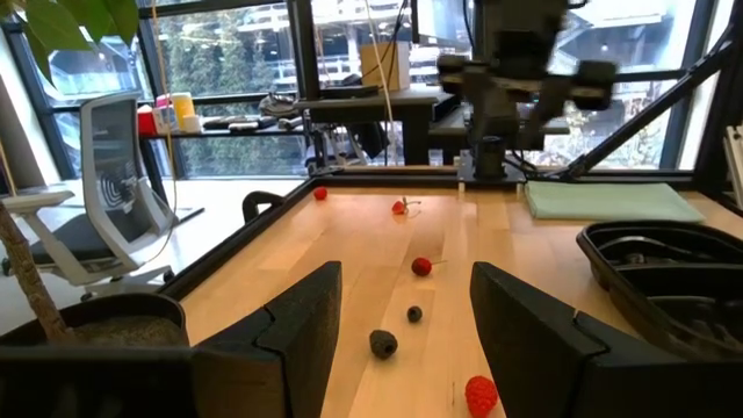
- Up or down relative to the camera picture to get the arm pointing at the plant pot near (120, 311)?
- down
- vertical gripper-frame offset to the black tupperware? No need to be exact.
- 15 centimetres down
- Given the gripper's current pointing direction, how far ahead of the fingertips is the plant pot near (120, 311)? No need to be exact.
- 14 centimetres
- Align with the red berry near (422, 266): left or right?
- right
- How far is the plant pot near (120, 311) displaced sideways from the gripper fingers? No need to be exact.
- 20 centimetres to the left
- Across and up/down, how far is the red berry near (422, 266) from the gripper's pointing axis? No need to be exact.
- 5 centimetres to the right, 17 centimetres down
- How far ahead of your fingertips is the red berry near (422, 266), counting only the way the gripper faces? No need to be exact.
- 33 centimetres
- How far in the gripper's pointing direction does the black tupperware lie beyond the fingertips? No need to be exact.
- 22 centimetres
